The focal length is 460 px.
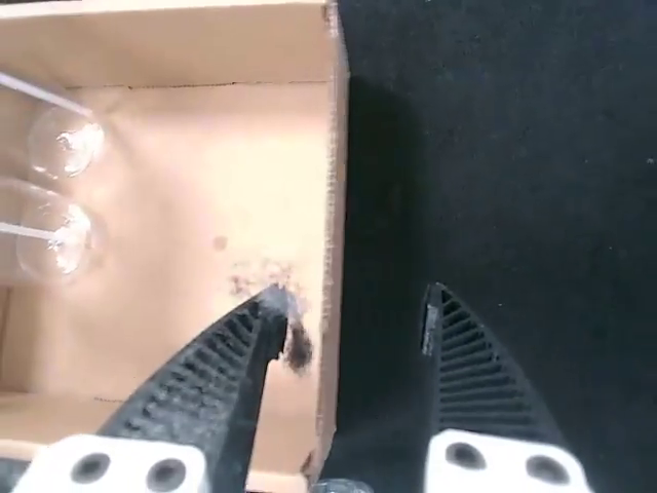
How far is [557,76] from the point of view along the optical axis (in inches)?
7.30

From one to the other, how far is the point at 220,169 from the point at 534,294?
13.7cm

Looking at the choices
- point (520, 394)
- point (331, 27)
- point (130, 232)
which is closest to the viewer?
point (520, 394)

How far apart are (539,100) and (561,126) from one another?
14 millimetres

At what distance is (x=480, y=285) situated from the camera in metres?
0.179

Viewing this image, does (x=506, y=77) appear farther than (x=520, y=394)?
Yes

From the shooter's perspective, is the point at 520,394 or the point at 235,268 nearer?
the point at 520,394

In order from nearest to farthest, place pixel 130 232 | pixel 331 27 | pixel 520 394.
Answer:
1. pixel 520 394
2. pixel 331 27
3. pixel 130 232

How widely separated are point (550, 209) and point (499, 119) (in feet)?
0.134

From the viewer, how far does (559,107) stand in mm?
184

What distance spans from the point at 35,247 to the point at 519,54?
0.738 ft

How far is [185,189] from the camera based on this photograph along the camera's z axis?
203 millimetres

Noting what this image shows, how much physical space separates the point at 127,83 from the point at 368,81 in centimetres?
10.9

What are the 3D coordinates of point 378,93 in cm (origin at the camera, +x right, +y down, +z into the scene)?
(2.4, -6.3, 19.8)

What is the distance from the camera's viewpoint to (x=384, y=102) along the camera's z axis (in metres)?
0.197

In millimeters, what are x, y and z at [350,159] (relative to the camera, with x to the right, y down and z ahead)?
(12, -34, 195)

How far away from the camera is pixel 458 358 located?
103 millimetres

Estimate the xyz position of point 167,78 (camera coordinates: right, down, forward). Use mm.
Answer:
(-68, -72, 206)

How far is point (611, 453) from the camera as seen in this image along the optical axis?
0.164 m

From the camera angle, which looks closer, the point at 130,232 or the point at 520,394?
the point at 520,394

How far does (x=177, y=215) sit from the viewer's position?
0.202 meters

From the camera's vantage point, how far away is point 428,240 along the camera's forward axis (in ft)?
0.608

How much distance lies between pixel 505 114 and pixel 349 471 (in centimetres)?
15.2
